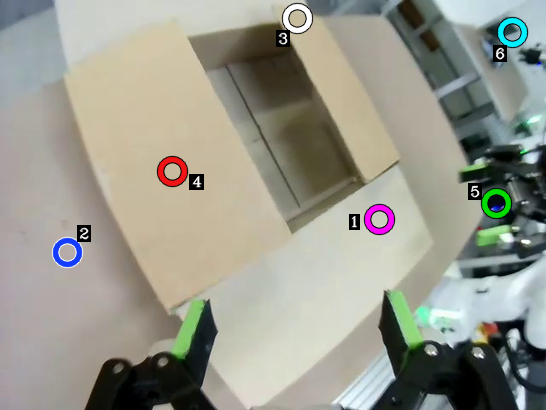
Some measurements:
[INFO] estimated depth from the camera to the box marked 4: 250 millimeters
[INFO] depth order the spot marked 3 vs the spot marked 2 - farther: The spot marked 3
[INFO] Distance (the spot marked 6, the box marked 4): 2559 millimeters
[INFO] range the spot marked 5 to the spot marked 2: 2382 millimeters
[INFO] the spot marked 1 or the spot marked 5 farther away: The spot marked 5
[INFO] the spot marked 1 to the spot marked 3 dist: 273 millimeters
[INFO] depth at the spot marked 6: 1488 millimeters
